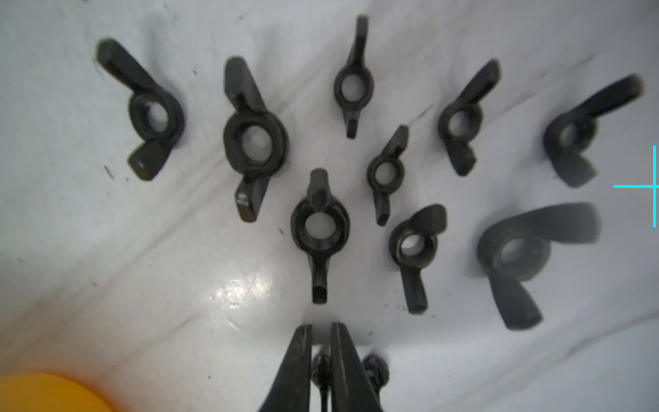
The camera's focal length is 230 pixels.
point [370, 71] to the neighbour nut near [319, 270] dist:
0.06 m
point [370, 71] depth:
0.07 m
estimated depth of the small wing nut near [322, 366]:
0.10 m
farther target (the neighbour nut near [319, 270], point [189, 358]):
point [189, 358]
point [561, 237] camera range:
0.06 m
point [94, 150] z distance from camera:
0.08 m
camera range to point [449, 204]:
0.08 m
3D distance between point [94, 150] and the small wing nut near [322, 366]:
0.12 m
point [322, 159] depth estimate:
0.08 m
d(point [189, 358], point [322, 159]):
0.10 m
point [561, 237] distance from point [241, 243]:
0.10 m
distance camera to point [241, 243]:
0.09 m
